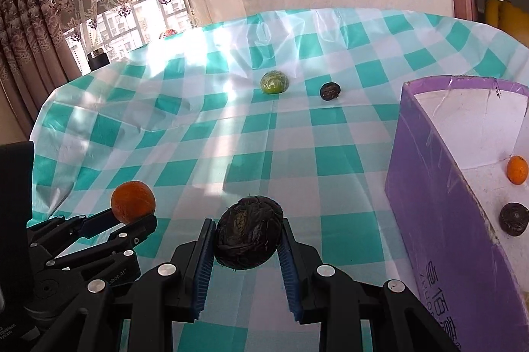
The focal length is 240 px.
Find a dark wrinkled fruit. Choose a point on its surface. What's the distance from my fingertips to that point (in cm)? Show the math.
Where the fingertips would meet: pixel (247, 233), depth ≈ 12.9 cm
Dark wrinkled fruit: pixel (249, 231), depth ≈ 10.4 cm
Forward = object depth − fingertip depth = 10.4 − 12.9 = -2.5 cm
Right of the fingertips ≈ 0.0 cm
Down from the fingertips ≈ -0.8 cm
Distance = √(forward² + right² + down²) = √((-2.5)² + 0.0² + (-0.8)²) = 2.6 cm
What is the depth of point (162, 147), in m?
0.408
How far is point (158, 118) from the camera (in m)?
0.483
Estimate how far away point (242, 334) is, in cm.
15.1
